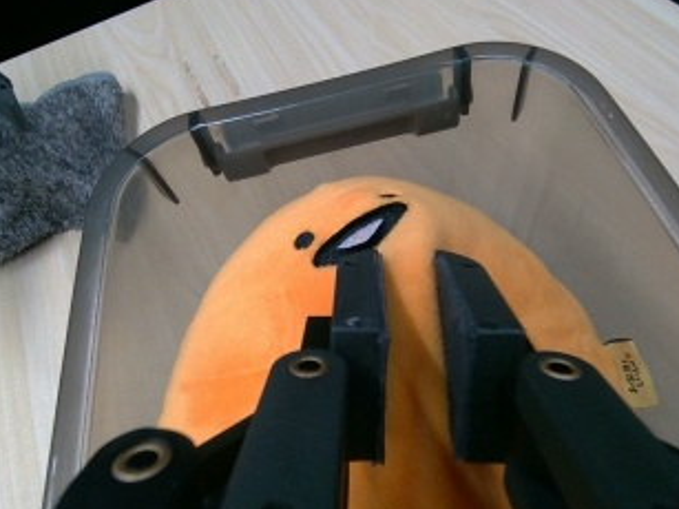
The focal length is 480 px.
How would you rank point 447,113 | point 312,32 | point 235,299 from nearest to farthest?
point 235,299
point 447,113
point 312,32

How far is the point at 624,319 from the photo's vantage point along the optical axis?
147 millimetres

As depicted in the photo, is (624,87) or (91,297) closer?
(91,297)

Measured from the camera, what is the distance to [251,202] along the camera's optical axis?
195 millimetres

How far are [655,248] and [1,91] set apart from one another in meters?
0.302

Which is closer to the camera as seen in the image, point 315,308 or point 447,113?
point 315,308

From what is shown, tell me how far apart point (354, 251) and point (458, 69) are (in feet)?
0.308

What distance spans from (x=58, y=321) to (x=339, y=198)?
23.5cm

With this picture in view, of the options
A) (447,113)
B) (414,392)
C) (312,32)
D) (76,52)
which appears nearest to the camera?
(414,392)

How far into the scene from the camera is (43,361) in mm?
277

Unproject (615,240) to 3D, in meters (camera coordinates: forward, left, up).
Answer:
(0.143, -0.084, 0.004)

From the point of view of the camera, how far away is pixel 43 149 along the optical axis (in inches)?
12.63

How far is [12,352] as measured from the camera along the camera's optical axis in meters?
0.283

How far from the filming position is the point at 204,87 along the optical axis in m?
0.378

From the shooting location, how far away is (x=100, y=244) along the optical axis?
14.4cm

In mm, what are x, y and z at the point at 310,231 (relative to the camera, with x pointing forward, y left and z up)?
(117, 7, 6)

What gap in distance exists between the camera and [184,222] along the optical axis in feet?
0.597

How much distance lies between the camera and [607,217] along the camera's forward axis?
0.145m

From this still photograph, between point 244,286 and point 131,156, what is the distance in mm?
81

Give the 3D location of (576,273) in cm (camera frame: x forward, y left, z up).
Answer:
(17.3, -8.7, -0.7)

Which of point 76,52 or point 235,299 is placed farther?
point 76,52

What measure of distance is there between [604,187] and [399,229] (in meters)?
0.075
